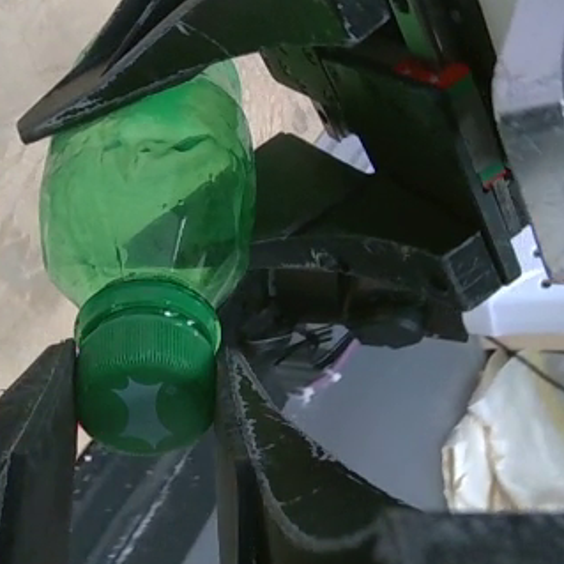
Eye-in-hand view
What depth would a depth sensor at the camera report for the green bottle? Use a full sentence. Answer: From the lens, the green bottle is about 0.164 meters away.
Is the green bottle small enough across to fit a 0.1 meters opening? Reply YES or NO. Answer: YES
